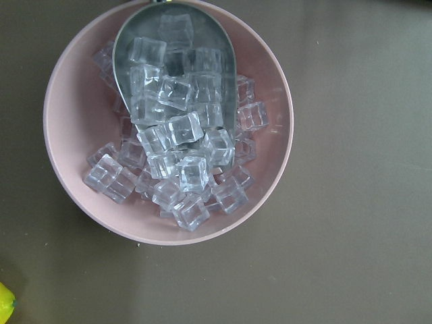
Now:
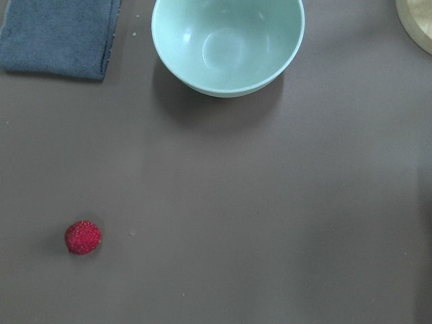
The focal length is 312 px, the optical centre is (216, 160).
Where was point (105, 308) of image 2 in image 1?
out of view
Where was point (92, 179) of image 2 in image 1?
out of view
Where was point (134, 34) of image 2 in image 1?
out of view
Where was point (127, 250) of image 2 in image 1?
out of view
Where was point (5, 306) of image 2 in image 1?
out of view
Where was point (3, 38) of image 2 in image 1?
out of view
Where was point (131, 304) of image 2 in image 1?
out of view
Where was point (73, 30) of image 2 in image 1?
out of view
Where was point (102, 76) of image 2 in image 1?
out of view
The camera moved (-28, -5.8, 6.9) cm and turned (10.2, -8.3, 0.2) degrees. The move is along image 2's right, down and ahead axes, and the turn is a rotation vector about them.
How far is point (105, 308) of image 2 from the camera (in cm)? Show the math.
In image 1: out of view, so can't triangulate
Depth ≈ 29.6 cm
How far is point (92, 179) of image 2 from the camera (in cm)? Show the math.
In image 1: out of view, so can't triangulate
Depth ≈ 31.7 cm
